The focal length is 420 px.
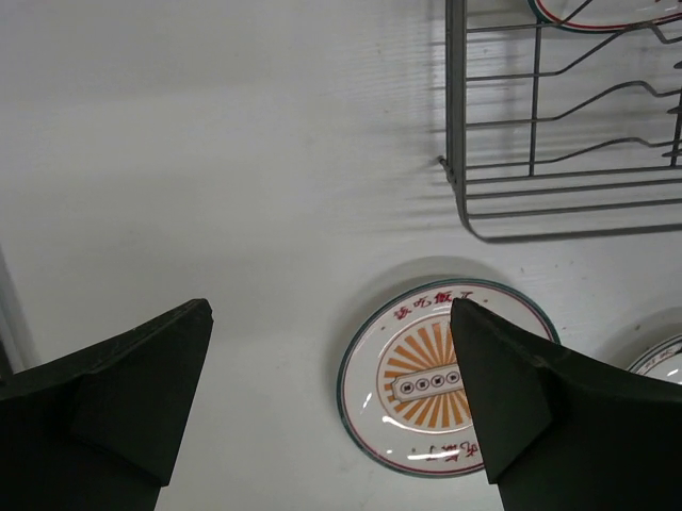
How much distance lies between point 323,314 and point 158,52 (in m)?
0.233

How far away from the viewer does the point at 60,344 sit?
1.150 ft

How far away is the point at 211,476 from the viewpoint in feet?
1.312

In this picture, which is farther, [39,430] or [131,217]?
[131,217]

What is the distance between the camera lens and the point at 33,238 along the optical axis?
323 millimetres

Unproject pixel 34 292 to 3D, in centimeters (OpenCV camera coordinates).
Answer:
(-25.2, 2.5, 33.6)

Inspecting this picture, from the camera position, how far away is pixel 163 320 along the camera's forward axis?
0.118 meters

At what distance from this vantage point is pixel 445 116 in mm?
313

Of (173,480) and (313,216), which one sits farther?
(173,480)

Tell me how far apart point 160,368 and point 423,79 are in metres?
0.277

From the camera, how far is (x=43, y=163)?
0.307m

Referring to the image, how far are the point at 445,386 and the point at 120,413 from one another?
0.332m

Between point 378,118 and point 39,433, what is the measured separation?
11.42 inches

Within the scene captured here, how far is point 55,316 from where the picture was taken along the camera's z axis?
13.51 inches

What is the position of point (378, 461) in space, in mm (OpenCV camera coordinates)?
(32, 185, 384)

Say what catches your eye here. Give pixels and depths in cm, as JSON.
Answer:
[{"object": "rack", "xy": [457, 117], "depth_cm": 21.4}, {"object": "flat sunburst plate", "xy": [416, 373], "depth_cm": 37.3}]

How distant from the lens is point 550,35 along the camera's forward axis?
0.989ft

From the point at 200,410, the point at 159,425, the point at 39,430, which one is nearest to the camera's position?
the point at 39,430
